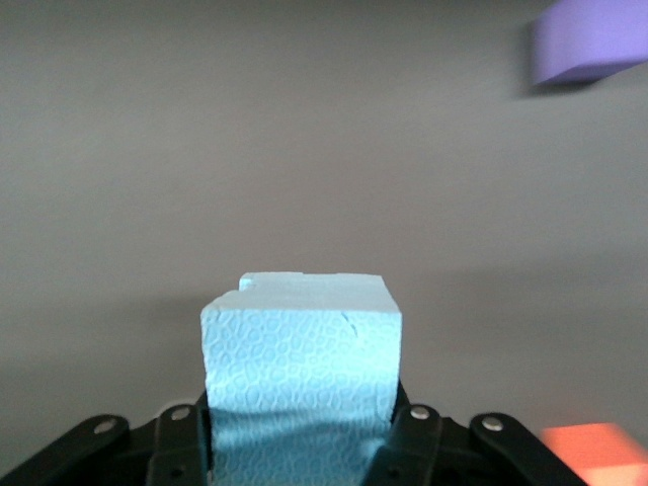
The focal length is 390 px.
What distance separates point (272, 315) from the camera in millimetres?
124

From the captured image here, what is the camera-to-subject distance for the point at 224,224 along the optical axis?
0.388 meters

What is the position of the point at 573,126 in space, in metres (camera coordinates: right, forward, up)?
(0.236, 0.370, 0.113)

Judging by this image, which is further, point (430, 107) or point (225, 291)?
point (225, 291)

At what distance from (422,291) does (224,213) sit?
0.213 meters

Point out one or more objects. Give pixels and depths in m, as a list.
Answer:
- orange block (596, 452): 0.379 m
- blue block (302, 353): 0.125 m

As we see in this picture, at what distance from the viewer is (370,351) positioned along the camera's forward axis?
12.3cm

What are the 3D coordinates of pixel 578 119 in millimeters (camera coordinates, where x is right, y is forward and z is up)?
(240, 369, 119)

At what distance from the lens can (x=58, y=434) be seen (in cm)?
42.5

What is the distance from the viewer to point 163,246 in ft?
1.285

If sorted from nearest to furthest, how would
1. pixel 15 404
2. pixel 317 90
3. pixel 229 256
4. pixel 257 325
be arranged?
pixel 257 325, pixel 317 90, pixel 229 256, pixel 15 404

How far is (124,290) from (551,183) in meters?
0.440

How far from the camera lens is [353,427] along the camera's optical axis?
0.418 ft

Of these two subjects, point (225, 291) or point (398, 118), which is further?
point (225, 291)

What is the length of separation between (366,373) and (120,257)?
349 millimetres

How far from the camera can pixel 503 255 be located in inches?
15.34

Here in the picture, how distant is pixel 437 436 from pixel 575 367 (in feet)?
1.268

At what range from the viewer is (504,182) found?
379mm
